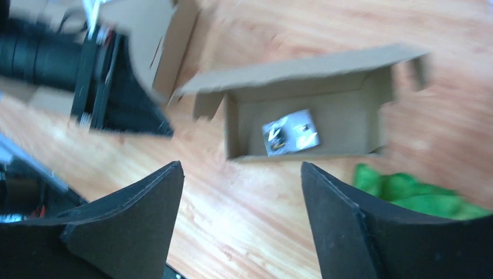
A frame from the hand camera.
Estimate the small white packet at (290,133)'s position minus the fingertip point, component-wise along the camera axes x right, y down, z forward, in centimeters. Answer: [6.9, -2.4, 19.2]
